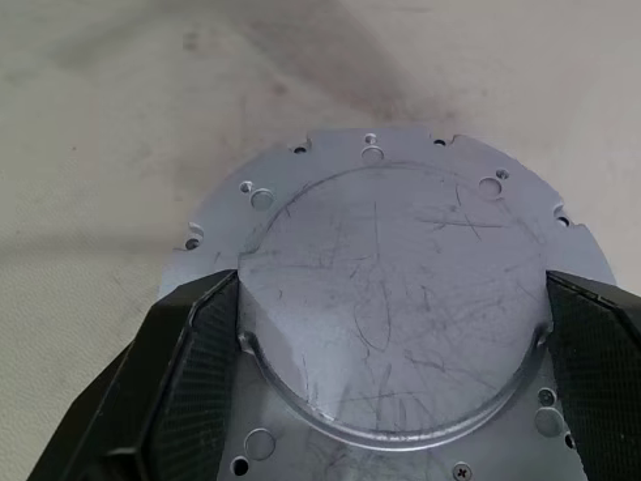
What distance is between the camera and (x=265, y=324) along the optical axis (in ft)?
0.309

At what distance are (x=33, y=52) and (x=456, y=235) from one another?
149 millimetres

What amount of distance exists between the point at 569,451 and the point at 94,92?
0.160m

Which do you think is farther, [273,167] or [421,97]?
[421,97]

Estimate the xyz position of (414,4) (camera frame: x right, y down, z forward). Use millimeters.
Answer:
(34, -85, 184)

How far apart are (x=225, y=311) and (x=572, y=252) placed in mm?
72

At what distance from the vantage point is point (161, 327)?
7.4 centimetres

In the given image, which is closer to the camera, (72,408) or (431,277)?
(72,408)

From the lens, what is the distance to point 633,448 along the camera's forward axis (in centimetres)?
6.7

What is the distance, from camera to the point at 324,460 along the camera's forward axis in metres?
0.086

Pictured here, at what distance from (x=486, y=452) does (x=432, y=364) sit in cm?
1.7

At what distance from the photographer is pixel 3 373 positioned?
0.125 m

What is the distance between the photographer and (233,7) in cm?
18.1

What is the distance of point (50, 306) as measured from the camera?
133 mm

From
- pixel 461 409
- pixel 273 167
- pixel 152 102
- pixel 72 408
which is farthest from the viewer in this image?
pixel 152 102

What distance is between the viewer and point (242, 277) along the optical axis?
0.100 meters

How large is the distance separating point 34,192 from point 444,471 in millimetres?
129

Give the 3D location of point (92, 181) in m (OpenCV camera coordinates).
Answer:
(-0.065, -0.017, 0.149)

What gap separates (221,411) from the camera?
0.085 meters

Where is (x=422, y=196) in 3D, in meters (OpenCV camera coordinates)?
(0.021, -0.009, 0.109)

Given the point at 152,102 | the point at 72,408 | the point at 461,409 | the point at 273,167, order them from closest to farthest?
the point at 72,408, the point at 461,409, the point at 273,167, the point at 152,102

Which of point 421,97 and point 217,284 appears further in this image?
point 421,97
